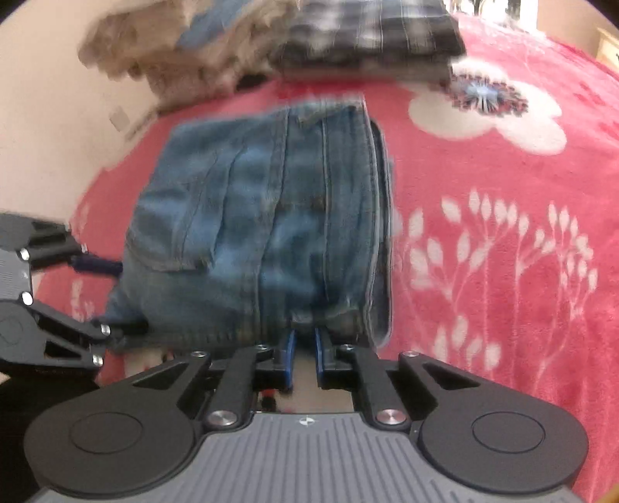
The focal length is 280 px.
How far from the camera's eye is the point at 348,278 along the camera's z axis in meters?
0.14

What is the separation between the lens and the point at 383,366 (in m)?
0.08

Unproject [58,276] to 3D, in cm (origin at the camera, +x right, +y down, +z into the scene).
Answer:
(-33.1, 1.3, 28.0)

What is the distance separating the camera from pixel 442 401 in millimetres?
61

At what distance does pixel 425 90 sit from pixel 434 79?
3.0cm

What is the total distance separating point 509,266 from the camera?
0.16m

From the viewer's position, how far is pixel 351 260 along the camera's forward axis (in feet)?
0.48

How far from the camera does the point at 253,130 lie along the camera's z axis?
0.718 feet

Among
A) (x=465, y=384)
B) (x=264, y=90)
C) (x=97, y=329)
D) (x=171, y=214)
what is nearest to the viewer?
(x=465, y=384)

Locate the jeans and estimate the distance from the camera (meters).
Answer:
[270, 216], 0.173 meters

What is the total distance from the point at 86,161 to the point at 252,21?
3.243ft

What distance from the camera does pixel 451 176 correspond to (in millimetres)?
205

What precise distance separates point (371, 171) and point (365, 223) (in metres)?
0.04

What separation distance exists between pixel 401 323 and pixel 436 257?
0.05 meters

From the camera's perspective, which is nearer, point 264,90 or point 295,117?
point 295,117

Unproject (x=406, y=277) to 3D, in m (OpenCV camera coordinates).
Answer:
(0.063, 0.007, 0.177)

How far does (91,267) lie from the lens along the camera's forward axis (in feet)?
0.59

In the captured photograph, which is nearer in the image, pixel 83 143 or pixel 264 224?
pixel 264 224
